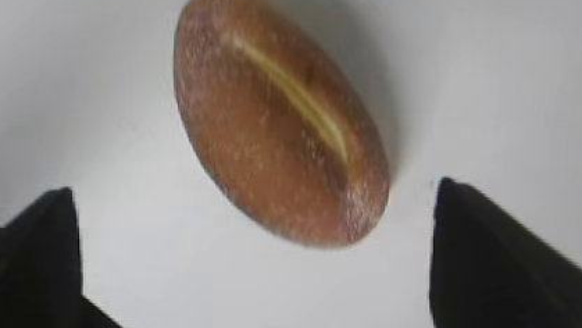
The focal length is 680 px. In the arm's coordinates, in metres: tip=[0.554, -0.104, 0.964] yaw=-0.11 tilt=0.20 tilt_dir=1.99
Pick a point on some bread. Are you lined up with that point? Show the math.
Bread: at (281, 118)
Going straight down, the gripper lands at: (282, 78)
Gap right in the image ≈ 0.000 m
Gap up in the image ≈ -0.014 m
Image right, in the arm's axes = (cos(yaw), sin(yaw)) = (cos(-0.11), sin(-0.11)) = (0.994, -0.110)
Image up, in the arm's axes = (-sin(yaw), cos(yaw)) = (0.110, 0.994)
Move = gap right × image right + gap up × image up = 0.000 × (0.994, -0.110) + (-0.014) × (0.110, 0.994) = (-0.002, -0.014) m
Target = tip + move = (0.554, -0.104) + (-0.002, -0.014) = (0.552, -0.118) m
Distance to move = √((-0.002)² + (-0.014)²) = 0.014 m
Lined up (within 0.02 m)? 0.014 < 0.02, so yes
